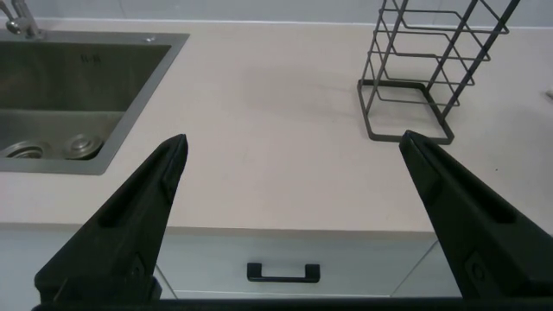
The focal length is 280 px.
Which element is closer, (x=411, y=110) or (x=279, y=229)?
(x=279, y=229)

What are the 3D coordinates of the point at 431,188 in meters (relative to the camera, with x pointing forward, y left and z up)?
(0.105, -0.058, -0.011)

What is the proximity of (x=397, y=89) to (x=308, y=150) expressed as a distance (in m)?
0.234

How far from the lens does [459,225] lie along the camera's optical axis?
0.295ft

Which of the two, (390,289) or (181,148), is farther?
(390,289)

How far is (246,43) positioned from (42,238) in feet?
1.621

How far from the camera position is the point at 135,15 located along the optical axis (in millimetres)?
688

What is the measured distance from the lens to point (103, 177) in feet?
1.116

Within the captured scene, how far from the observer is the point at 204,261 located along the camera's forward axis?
14.55 inches

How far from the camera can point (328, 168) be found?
0.359 m

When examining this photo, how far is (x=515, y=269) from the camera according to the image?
6.7 cm

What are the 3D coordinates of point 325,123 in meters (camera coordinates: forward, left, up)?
(0.422, -0.074, 0.054)

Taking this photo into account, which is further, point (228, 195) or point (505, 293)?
point (228, 195)

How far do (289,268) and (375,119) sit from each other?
25.2 cm

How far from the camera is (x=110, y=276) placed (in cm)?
6.7

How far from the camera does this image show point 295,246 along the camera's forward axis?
33.7 cm

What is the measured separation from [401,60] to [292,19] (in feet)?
0.941
